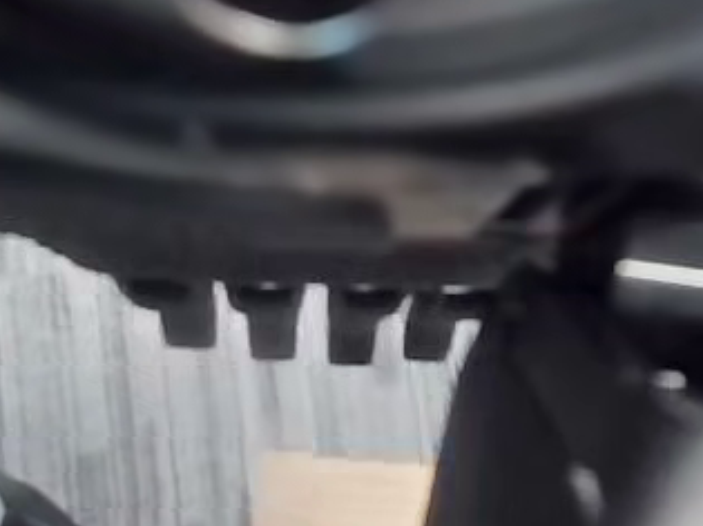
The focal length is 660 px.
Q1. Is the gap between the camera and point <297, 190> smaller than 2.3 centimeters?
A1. No

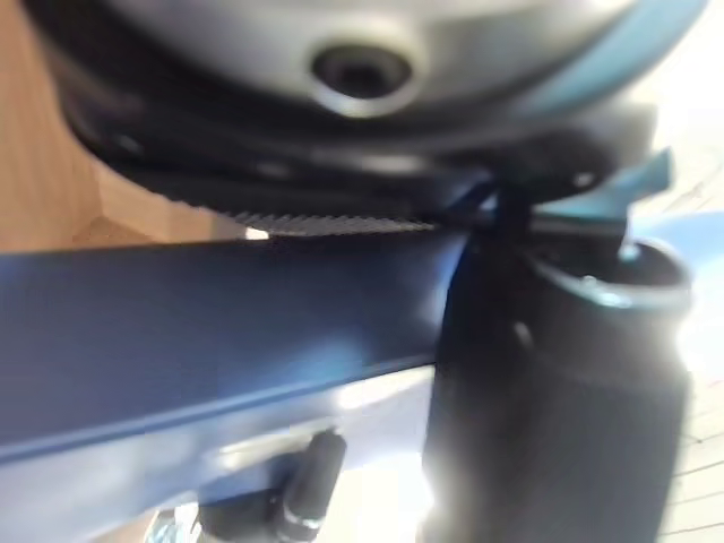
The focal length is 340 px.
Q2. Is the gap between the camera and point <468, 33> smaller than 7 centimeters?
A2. Yes

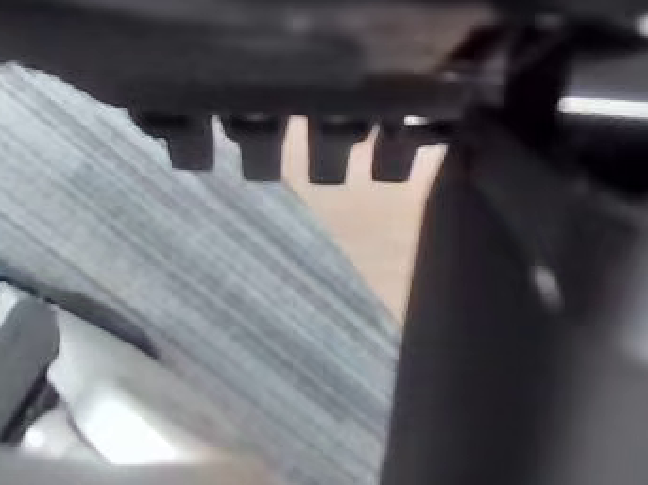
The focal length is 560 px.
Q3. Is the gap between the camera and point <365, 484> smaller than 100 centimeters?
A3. Yes

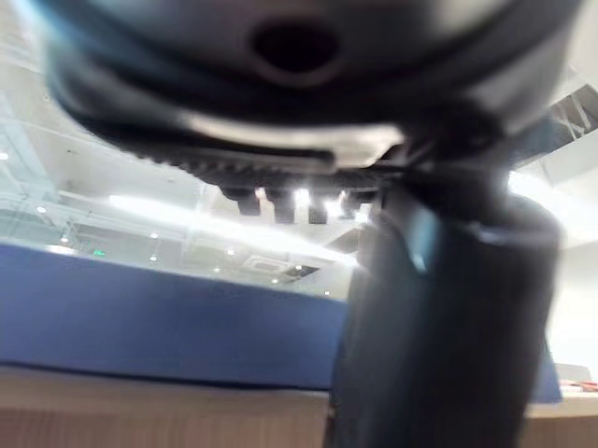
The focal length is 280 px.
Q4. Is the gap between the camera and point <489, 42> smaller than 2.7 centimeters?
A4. No

